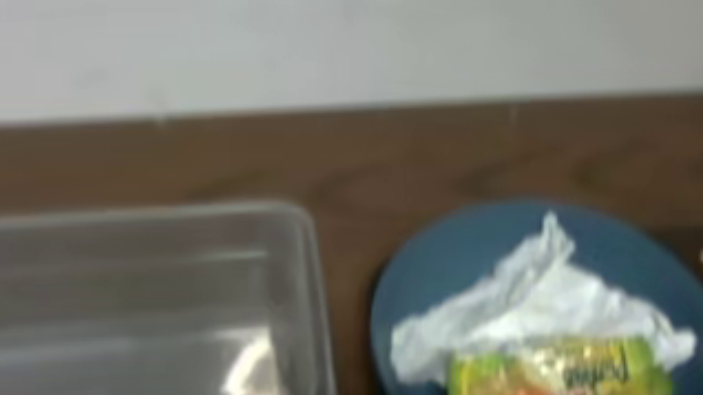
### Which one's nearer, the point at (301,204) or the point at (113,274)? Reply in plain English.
The point at (301,204) and the point at (113,274) differ in depth, and the closer of them is the point at (113,274).

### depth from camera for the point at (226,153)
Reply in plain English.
The point at (226,153) is at a depth of 565 mm.

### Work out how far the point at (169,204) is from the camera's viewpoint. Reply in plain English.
The distance between the lens and the point at (169,204) is 525 mm.

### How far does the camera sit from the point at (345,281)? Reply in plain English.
The camera is separated from the point at (345,281) by 474 mm.

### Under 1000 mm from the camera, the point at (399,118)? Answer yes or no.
Yes.

